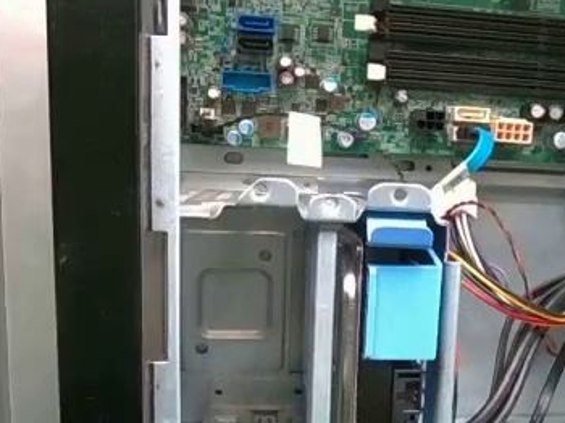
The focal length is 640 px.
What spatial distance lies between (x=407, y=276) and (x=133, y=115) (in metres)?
0.081

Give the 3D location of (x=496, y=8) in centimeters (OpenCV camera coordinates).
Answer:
(10.5, -9.9, 31.2)

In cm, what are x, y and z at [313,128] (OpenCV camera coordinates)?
(1.3, -3.3, 26.3)

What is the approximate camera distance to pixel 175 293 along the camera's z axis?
16.2cm

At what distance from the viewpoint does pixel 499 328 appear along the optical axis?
1.094 feet

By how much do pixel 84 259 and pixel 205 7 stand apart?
0.187 m

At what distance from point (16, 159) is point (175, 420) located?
0.682 feet

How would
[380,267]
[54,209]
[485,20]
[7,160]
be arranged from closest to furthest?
[54,209] < [380,267] < [485,20] < [7,160]

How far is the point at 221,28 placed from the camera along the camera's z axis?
308mm

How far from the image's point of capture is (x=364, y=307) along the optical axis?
0.176 meters

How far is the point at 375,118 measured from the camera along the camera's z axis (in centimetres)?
30.9

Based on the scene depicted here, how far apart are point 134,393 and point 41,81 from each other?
0.706 feet

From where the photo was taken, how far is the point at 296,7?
30.9 centimetres

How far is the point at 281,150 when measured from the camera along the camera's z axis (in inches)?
12.55

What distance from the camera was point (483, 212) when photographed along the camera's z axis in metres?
0.331

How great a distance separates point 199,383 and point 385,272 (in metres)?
0.190

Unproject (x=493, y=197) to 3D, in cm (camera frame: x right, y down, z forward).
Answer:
(11.2, -0.8, 33.1)

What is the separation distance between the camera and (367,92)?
31.1 cm

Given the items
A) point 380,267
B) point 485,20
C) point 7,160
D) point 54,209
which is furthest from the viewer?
point 7,160

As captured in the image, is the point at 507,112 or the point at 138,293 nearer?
the point at 138,293

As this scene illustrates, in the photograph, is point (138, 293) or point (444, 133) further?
point (444, 133)

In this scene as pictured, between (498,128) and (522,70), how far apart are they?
0.107 feet
